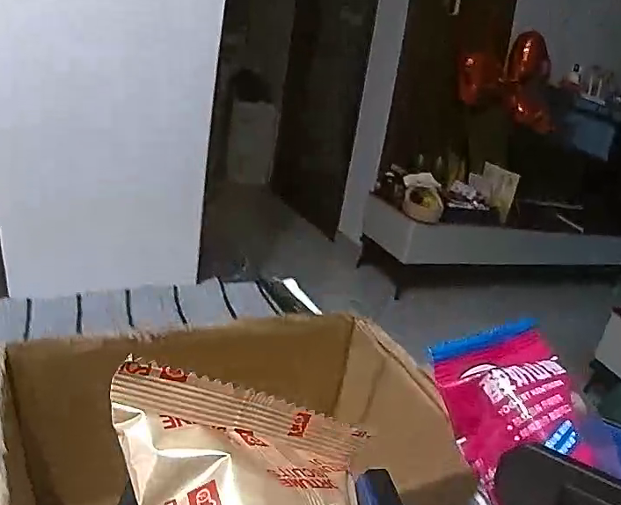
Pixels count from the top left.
pixel (504,185) observed depth: 262.0 cm.
camera range to the open brown cardboard box at (55,442): 29.6 cm.
viewer distance to pixel (398,359): 33.0 cm.
